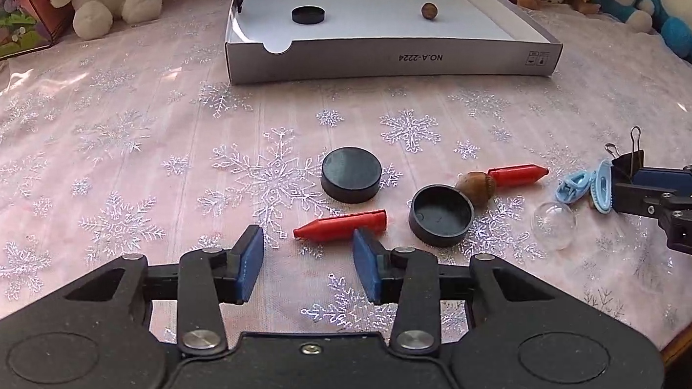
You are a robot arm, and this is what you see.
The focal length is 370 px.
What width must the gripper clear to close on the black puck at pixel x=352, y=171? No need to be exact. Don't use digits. Thirty-two millimetres.
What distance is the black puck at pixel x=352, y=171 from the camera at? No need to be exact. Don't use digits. One hundred ninety-eight millimetres.
